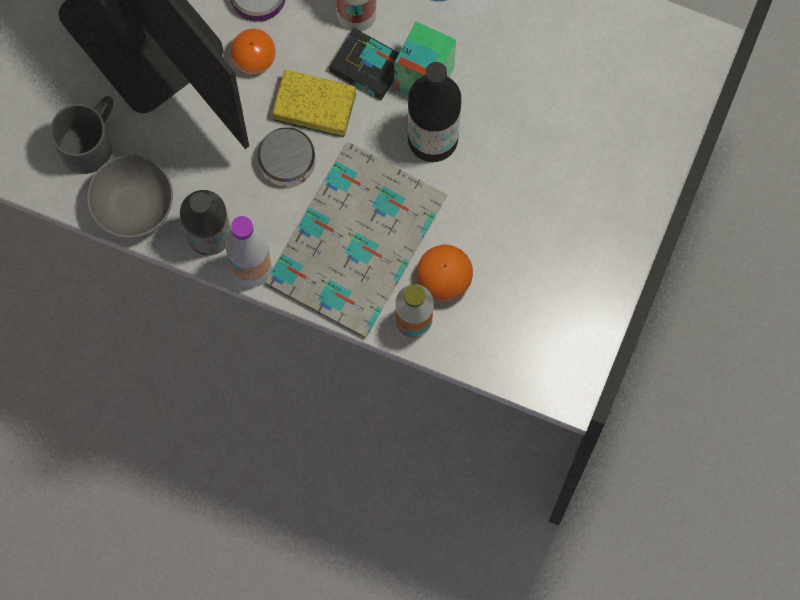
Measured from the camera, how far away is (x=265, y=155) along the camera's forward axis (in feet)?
11.681

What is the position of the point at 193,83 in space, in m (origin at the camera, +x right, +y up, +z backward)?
(-0.301, 0.316, -3.508)

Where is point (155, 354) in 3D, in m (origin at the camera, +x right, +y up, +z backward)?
(-0.444, -0.099, -4.366)

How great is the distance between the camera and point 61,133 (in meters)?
3.580

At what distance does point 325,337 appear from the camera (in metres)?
4.374

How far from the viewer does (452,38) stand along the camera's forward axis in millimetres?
3509

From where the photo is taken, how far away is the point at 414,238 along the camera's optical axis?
11.655 ft

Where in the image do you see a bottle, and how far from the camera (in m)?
(434,114), 3.398 m

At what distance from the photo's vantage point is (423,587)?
4.266m

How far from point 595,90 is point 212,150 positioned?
583mm

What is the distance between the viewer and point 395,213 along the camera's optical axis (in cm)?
356.1

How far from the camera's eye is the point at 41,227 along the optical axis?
14.508 ft

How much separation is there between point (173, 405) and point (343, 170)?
91.7cm

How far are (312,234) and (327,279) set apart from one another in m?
0.072

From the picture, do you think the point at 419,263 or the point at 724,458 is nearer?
the point at 419,263

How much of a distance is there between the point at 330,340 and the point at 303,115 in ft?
2.854

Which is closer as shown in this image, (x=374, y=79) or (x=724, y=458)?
(x=374, y=79)
